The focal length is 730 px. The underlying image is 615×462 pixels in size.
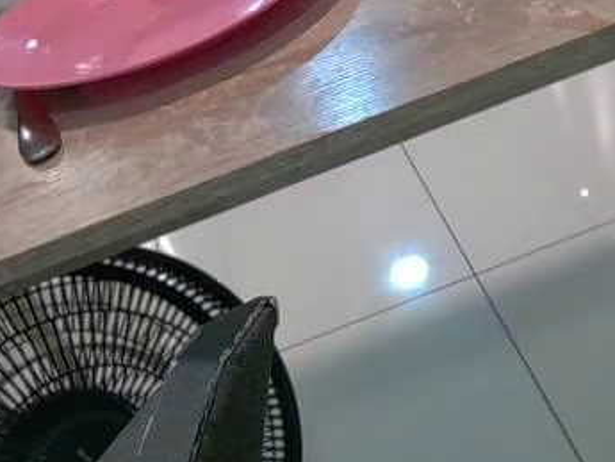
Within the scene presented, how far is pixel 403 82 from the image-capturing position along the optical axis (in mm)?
265

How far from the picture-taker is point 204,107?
12.01 inches

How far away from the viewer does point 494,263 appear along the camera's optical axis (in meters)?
1.157

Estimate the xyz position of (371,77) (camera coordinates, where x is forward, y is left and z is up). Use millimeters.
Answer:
(278, -25, 59)

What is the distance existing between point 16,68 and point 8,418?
0.832 ft

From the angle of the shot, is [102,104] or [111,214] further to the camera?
[102,104]

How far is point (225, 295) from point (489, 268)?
0.692 meters

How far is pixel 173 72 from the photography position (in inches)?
13.53

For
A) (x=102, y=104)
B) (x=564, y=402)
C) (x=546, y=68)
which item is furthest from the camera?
(x=564, y=402)

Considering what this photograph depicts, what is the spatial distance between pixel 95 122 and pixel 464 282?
89.8 cm

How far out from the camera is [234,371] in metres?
0.090

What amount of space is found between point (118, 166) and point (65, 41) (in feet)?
0.476

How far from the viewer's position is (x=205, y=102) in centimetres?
30.9

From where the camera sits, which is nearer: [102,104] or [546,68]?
[546,68]

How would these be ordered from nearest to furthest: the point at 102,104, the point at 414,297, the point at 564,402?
the point at 102,104 → the point at 564,402 → the point at 414,297

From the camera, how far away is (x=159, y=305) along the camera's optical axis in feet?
1.835

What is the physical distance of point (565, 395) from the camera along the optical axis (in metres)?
0.943

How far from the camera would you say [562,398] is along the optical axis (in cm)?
94.1

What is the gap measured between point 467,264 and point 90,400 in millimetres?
771

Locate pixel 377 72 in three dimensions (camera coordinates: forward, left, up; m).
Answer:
(0.279, -0.027, 0.061)

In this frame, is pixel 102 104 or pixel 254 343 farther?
pixel 102 104

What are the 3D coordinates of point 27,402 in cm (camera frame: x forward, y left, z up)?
(51.9, 18.7, -11.6)

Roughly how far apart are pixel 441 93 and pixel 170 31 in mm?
177
